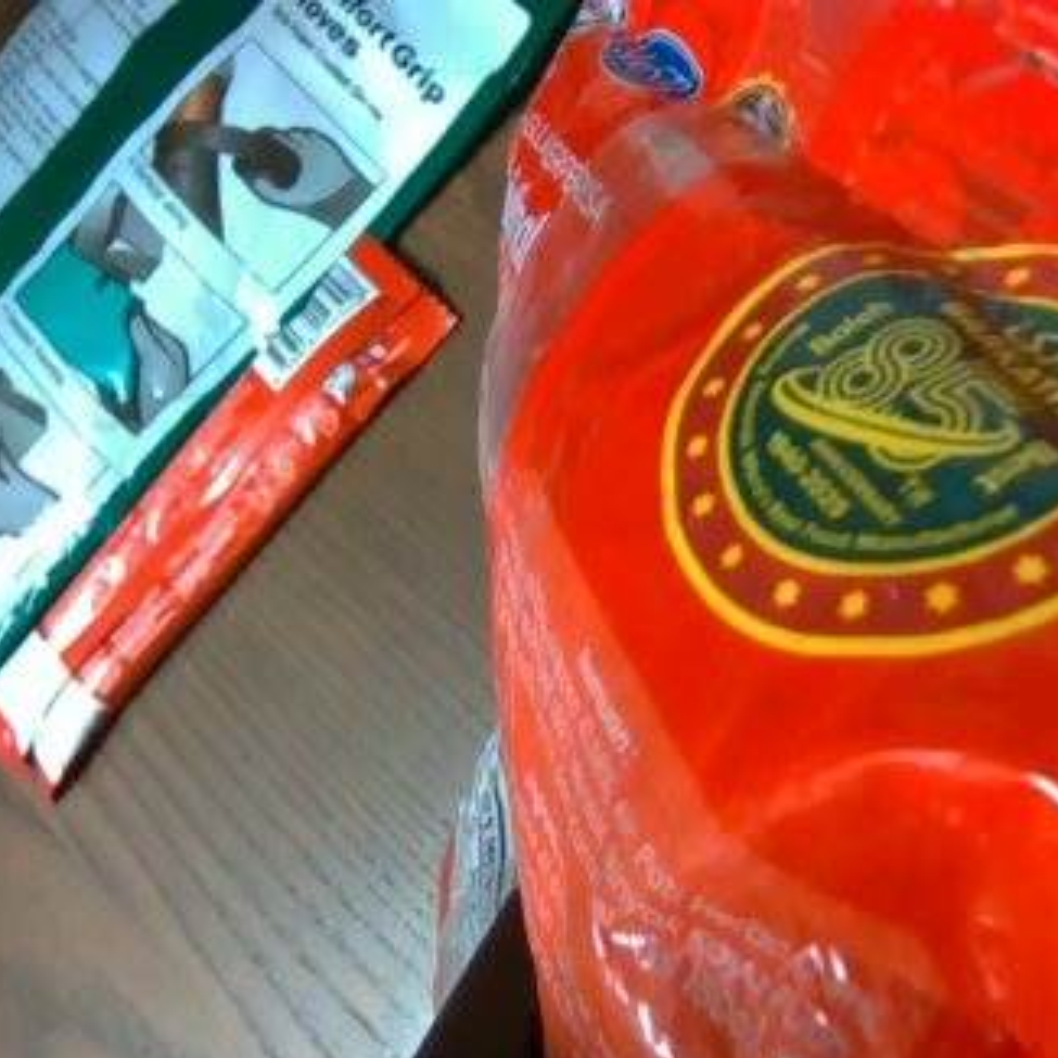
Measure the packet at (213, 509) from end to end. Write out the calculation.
Physical size ≈ 15.2 cm
Opposite edges: (3, 759), (410, 277)
Size in pixels = √((410 − 3)² + (759 − 277)²) = 631 px
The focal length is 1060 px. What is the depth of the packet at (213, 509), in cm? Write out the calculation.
Distance = focal length × physical size ÷ size in pixels = 1060 × 15.2 ÷ 631 = 25.5 cm
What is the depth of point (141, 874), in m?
0.246
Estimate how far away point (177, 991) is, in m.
0.239
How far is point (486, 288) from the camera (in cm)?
23.6
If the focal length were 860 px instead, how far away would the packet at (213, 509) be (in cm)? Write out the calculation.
Distance = focal length × physical size ÷ size in pixels = 860 × 15.2 ÷ 631 = 20.7 cm
